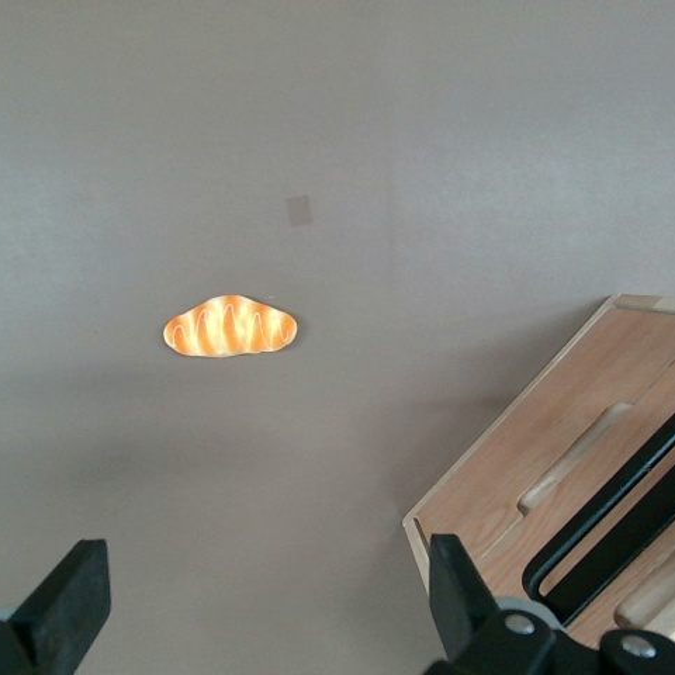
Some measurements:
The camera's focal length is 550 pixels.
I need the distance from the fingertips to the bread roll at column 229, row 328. 38.7 centimeters
